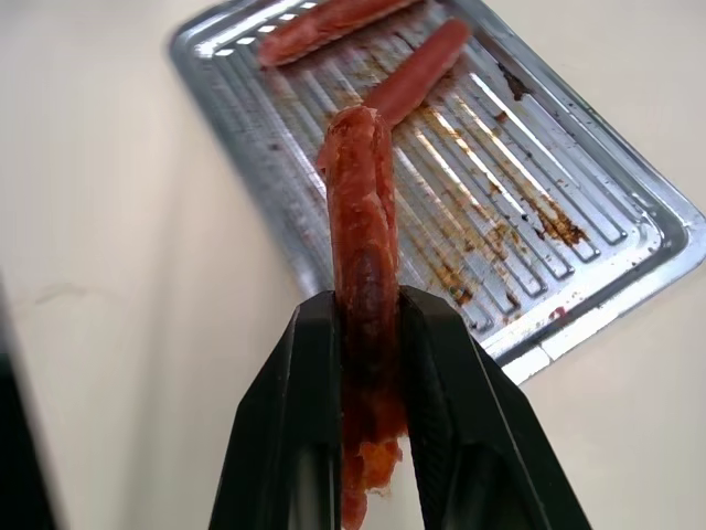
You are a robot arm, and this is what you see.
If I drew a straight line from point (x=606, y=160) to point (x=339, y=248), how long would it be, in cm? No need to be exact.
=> About 15 cm.
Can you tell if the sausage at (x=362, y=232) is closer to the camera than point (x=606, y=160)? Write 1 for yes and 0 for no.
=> 1
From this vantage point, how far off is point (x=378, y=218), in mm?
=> Roughly 90 mm.
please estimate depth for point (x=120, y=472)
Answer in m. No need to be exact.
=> Looks like 0.18 m.
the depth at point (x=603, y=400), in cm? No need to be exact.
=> Point (x=603, y=400) sits about 16 cm away.
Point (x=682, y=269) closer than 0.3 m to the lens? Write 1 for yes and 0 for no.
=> 1
